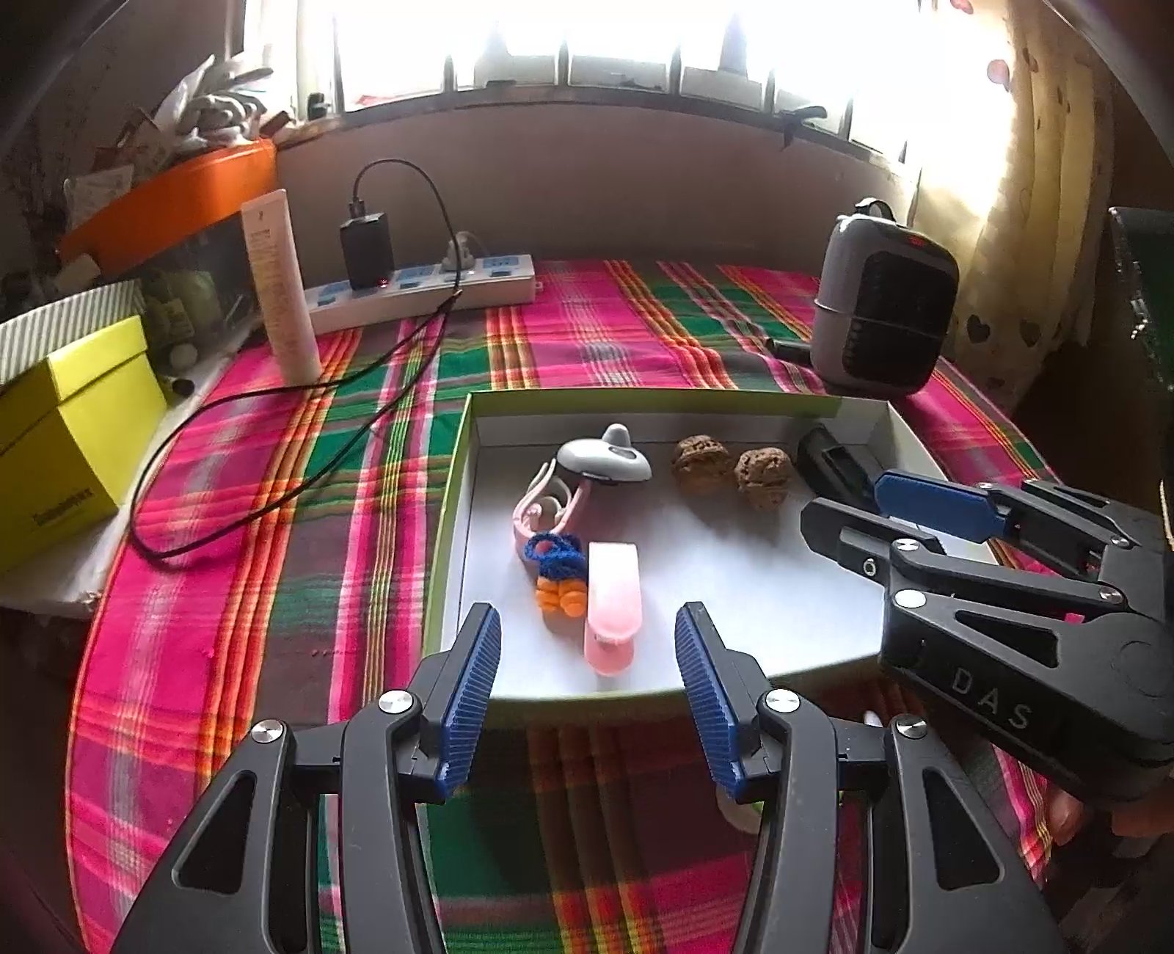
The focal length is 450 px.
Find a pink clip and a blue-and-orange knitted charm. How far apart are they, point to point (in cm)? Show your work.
Pink clip: pixel (615, 602), depth ≈ 14.5 cm
Blue-and-orange knitted charm: pixel (558, 569), depth ≈ 16.1 cm
Gap in the image plane ≈ 2.1 cm
Depth gap = 16.1 - 14.5 = 1.6 cm
Total distance = sqrt(gap in the image plane^2 + depth gap^2) = sqrt(2.1^2 + 1.6^2) = 2.6 cm
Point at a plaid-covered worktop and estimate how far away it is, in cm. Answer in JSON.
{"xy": [588, 330], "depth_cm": 33.2}
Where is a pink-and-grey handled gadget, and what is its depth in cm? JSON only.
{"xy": [588, 470], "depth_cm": 18.7}
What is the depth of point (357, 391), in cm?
27.1
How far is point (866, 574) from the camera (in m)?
0.11
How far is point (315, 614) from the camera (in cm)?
16.1
